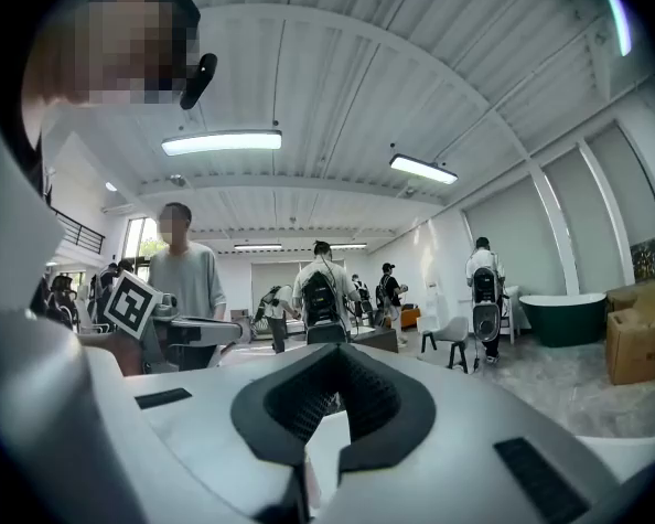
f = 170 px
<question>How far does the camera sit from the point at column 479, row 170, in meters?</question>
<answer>1.98</answer>
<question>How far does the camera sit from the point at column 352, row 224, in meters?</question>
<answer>4.07</answer>
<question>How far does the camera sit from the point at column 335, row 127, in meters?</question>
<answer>1.52</answer>
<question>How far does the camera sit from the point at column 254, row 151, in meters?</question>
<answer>1.72</answer>
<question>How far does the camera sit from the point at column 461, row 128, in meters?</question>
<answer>1.34</answer>
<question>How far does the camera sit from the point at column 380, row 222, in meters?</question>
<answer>4.02</answer>
